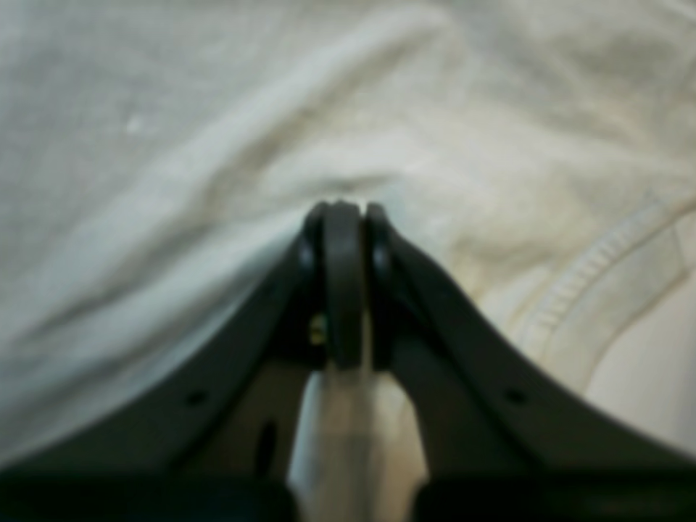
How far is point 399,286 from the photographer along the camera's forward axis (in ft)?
0.295

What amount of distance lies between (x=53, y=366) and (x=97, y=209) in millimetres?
49

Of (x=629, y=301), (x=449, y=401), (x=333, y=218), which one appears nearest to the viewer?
(x=449, y=401)

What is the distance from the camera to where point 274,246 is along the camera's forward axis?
128mm

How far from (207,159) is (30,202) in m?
0.053

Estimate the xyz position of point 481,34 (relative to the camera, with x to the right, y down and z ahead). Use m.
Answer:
(0.046, -0.078, 0.134)

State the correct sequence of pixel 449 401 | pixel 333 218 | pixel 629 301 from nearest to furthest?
pixel 449 401, pixel 333 218, pixel 629 301

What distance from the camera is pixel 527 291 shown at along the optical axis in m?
0.137

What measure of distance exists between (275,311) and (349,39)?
0.097m

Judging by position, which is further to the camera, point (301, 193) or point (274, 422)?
point (301, 193)

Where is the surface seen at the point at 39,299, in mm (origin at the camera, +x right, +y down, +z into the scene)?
(-91, 11, 119)

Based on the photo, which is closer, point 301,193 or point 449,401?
point 449,401

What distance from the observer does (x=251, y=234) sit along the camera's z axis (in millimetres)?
128

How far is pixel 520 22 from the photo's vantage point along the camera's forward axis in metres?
0.134

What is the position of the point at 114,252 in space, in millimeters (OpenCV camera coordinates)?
(-70, -2, 121)

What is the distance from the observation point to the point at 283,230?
0.129 meters

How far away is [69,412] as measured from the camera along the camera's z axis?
12.4 cm

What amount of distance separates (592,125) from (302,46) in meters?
0.107

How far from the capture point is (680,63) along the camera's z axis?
148 mm

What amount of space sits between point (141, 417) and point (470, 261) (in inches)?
4.15

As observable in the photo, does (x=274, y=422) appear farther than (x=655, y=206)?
No

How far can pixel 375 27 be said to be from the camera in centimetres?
13.0

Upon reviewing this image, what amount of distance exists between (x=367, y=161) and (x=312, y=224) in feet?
0.131
